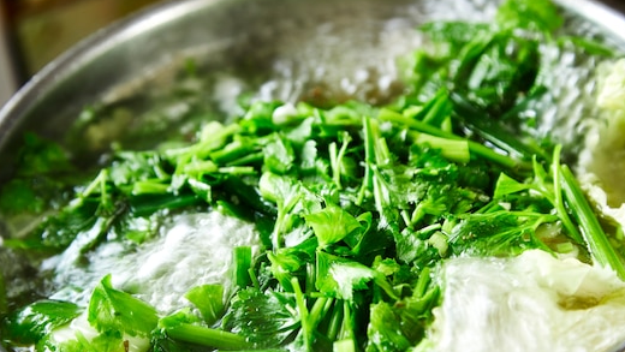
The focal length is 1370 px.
**Question:** From the camera, how far is the green stem @ (591,226) in inches? Tell me briefly.
**Answer:** Around 18.3 inches.

**Question:** How far off is the spot at pixel (510,200) from whoever took this picture in inches? Tell me briefly.
**Answer:** About 18.9 inches from the camera.

**Question:** depth from camera for the spot at pixel (212,252)
Use inches. Tell me briefly.
**Answer:** Looks like 19.2 inches.

**Question:** Between the green stem @ (591,226) and the spot at pixel (94,54), what's the distance in inches? Answer in a sentence.
**Answer:** The distance is about 9.5 inches.

**Question:** Tell me the distance between the spot at pixel (510,200) and the spot at pixel (212,252). Use inches. Answer in a sentence.
**Answer:** That's roughly 4.2 inches.

**Question:** What's the range from the camera to the spot at pixel (33,198) in inches? Answer in a sentence.
**Answer:** I'd say 21.4 inches.

**Question:** Estimate depth: the spot at pixel (94,54). Use inches. Tell me briefly.
**Answer:** 23.4 inches or so.

